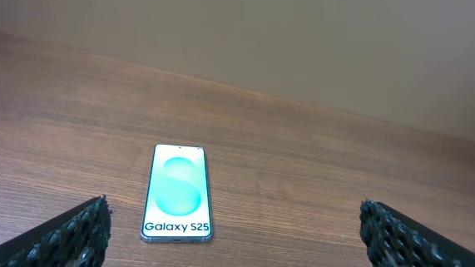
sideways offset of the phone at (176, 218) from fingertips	left: 7cm
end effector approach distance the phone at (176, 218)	13cm
